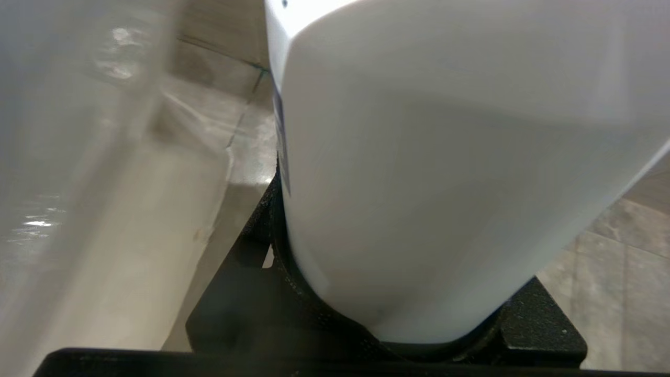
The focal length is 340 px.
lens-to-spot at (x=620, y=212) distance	492 mm
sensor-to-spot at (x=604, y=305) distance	440 mm
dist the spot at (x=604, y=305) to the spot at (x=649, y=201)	188 mm
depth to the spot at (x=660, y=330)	444 mm
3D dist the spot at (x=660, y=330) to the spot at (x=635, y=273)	78 mm
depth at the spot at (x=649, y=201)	497 mm
